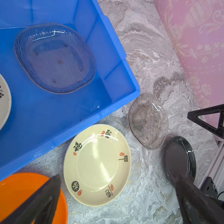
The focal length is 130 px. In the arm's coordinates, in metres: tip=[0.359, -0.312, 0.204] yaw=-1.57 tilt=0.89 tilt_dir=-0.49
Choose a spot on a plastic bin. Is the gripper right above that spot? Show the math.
Plastic bin: at (60, 119)
Where the gripper would land: (70, 163)
Error right in the picture ≈ -0.026 m
Error up in the picture ≈ 0.077 m
Picture right, in the arm's axes = (cos(yaw), sin(yaw)) = (cos(-1.57), sin(-1.57)) = (0.001, -1.000)
Picture up, in the arm's axes = (-sin(yaw), cos(yaw)) = (1.000, 0.001)
Move = error right * picture right + error up * picture up = -0.026 * (0.001, -1.000) + 0.077 * (1.000, 0.001) = (0.077, 0.026) m
Goal = tip + move = (0.359, -0.312) + (0.077, 0.026) = (0.436, -0.286) m
Length of the move = sqrt(0.077^2 + 0.026^2) = 0.081 m
Lined up (within 0.02 m)? 0.081 >= 0.02, so no
